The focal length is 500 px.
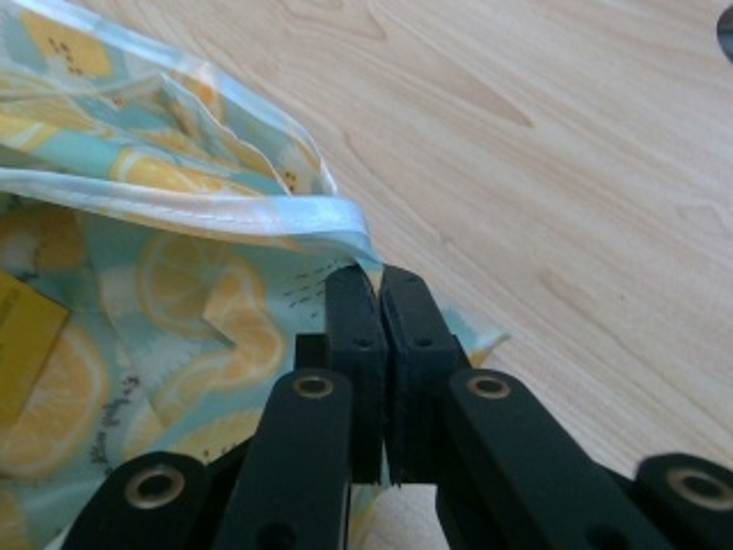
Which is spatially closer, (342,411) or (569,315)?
(342,411)

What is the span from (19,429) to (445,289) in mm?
148

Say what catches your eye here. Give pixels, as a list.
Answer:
- rim there [335,216]

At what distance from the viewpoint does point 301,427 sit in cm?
6.2

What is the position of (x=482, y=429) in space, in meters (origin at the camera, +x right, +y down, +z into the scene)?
(0.014, 0.019, 0.062)

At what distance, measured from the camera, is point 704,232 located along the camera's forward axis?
0.640 feet

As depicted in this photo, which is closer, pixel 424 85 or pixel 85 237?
pixel 85 237

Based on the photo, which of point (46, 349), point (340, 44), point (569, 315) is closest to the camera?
point (46, 349)

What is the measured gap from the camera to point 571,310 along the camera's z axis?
18.0cm

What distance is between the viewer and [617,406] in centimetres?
17.0

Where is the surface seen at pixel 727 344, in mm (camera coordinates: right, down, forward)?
(124, 24, 181)

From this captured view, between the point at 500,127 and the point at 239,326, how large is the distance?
129mm

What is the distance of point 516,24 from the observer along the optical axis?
0.726 ft

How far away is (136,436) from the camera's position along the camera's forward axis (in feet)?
0.48

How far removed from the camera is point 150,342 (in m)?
0.16

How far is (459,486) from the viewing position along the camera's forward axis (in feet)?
0.23

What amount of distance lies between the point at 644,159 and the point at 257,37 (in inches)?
6.47

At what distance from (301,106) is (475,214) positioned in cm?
8.1
